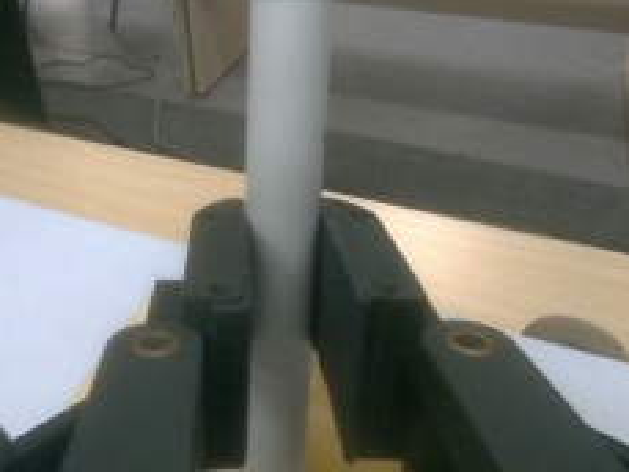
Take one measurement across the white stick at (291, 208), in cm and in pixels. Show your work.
True size ~ 1.1 cm
Edge pixels: (248, 207), (317, 209)
Size in the image = sqrt((317 - 248)**2 + (209 - 207)**2) = 69 px
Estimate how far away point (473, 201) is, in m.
1.410
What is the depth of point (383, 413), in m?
0.077
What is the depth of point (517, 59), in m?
1.939
